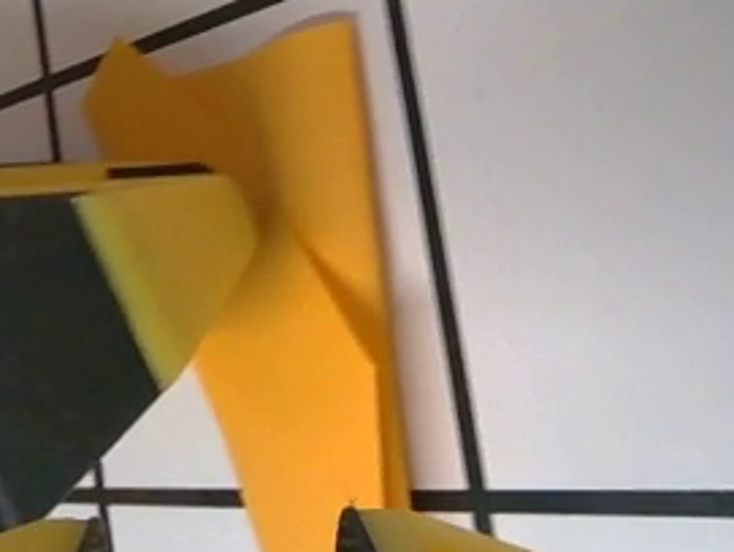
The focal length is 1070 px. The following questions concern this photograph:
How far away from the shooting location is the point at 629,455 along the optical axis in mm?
180

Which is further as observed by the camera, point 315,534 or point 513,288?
point 315,534

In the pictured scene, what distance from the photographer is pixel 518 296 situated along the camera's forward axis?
7.41 inches

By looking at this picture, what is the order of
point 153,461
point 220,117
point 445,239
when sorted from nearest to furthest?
point 445,239 < point 220,117 < point 153,461

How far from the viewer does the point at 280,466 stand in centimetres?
21.8

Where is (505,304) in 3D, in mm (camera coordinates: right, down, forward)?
(23, 5, 190)

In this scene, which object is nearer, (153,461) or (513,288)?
(513,288)

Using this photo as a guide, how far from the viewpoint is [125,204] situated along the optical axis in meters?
0.172

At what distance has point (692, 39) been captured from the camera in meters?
0.169

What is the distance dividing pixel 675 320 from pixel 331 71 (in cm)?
7.6

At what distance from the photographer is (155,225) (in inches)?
7.00

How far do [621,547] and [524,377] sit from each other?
0.030 metres

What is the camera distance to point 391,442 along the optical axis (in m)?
0.203

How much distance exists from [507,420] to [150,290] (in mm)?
65

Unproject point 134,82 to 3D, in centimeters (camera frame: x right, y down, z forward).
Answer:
(-5.2, -4.3, 23.2)

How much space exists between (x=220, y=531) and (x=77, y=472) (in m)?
0.065

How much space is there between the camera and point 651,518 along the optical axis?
17.9 centimetres
